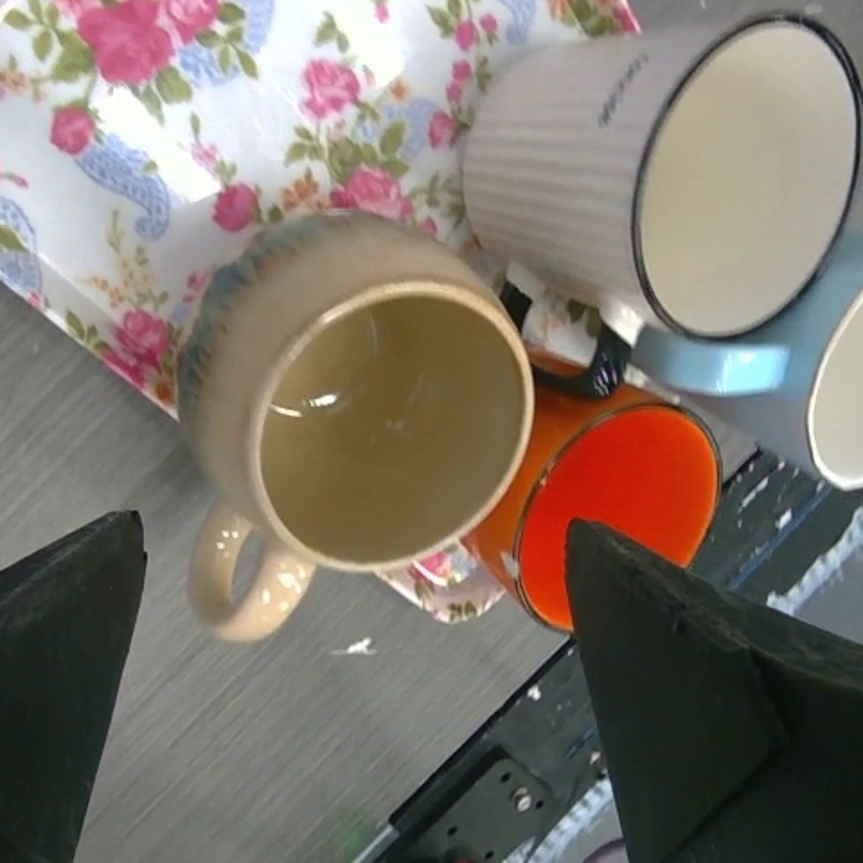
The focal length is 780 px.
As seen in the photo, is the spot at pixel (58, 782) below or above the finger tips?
Below

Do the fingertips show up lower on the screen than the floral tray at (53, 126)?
Yes

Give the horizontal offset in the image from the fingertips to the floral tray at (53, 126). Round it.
Left 9 cm

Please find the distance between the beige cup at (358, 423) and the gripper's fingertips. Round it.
Approx. 12 cm

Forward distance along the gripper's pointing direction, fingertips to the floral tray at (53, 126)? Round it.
Approx. 13 cm

